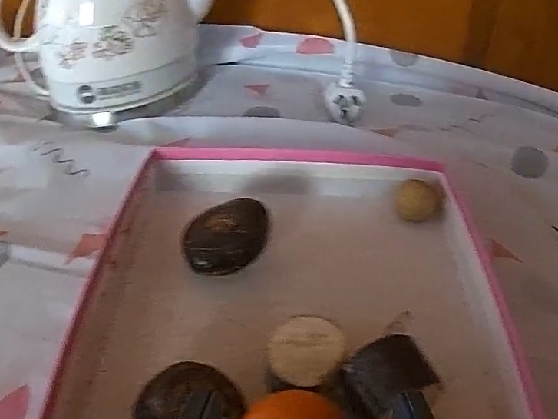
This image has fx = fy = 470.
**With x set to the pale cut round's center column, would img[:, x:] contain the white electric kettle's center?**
no

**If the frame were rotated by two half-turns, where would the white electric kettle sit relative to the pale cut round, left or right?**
left

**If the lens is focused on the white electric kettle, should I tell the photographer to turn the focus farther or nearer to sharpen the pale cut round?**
nearer

